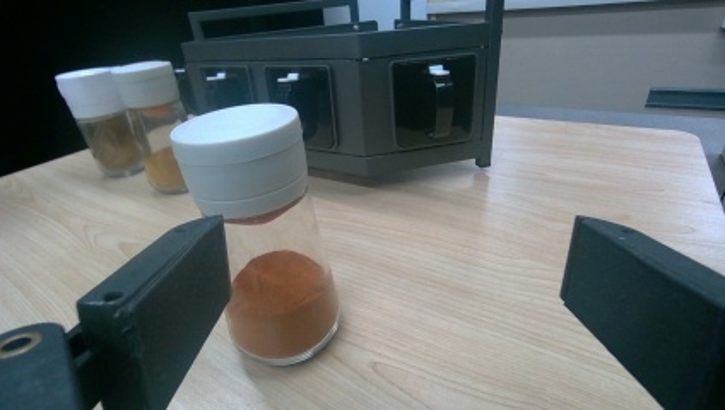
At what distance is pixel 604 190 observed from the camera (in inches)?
15.16

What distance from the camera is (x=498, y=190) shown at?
1.334 ft

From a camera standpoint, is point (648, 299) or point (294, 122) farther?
point (294, 122)

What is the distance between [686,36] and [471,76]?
137.2 cm

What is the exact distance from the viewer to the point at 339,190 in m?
0.443

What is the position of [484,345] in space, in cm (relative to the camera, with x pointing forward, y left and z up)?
(22.8, -7.5, -8.6)

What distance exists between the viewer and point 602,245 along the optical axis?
0.081 metres

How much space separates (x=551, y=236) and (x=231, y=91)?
39.5 centimetres

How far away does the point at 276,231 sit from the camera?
192 millimetres

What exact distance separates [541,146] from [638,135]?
0.138 metres

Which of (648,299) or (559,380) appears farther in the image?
(559,380)

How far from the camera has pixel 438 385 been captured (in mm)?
206

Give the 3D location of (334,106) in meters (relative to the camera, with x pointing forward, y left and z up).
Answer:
(0.398, 0.029, 0.106)

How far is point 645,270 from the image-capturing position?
0.230 ft

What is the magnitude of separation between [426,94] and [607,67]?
1410mm

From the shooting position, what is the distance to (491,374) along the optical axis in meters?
0.209

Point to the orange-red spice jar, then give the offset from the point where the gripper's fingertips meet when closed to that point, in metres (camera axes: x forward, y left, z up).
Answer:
[260, 234], offset (0.077, 0.060, -0.008)

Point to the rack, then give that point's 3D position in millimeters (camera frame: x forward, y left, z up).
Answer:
(342, 86), at (381, 20, 122)

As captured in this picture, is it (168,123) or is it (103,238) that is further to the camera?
(168,123)
